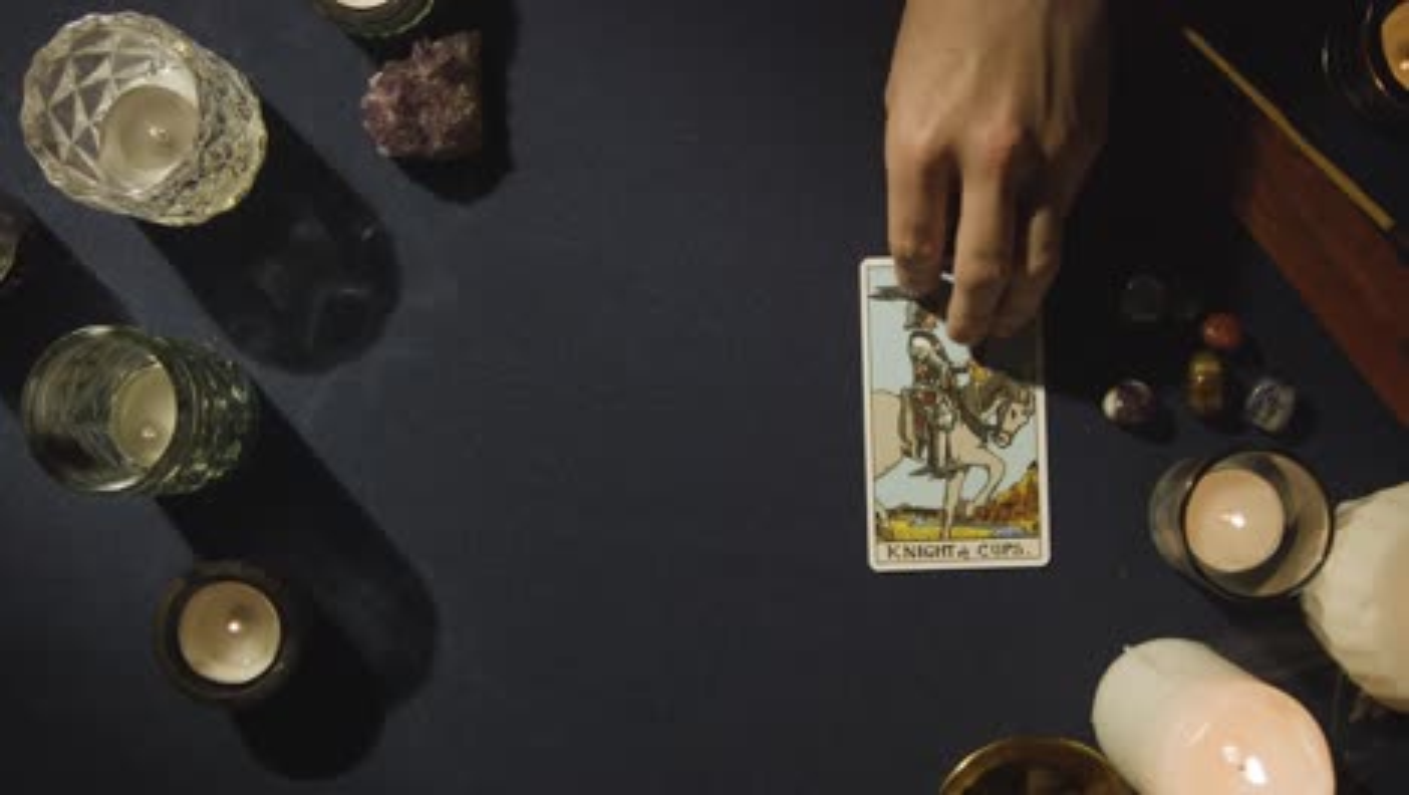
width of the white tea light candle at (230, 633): 1.5in
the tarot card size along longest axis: 4.9in
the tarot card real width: 2.8in
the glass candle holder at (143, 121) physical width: 3.6in
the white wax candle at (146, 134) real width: 1.6in
